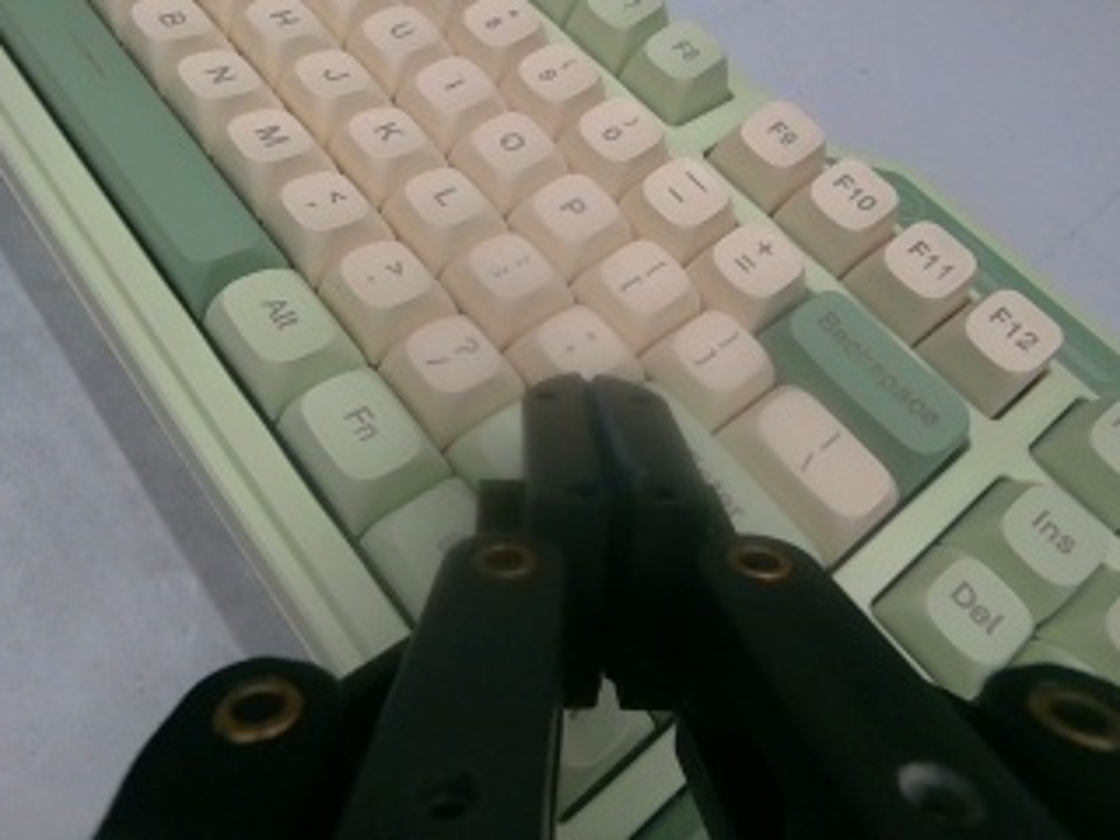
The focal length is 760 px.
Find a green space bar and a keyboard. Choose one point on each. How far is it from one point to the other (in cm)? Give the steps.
Green space bar: pixel (201, 236), depth ≈ 12.5 cm
Keyboard: pixel (393, 208), depth ≈ 13.7 cm
Gap in the image plane ≈ 3.1 cm
Depth gap = 13.7 − 12.5 = 1.2 cm
Distance = √(gap in the image plane² + depth gap²) = √(3.1² + 1.2²) = 3.3 cm
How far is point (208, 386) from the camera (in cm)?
12.0
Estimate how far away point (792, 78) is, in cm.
23.0
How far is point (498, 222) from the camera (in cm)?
13.8
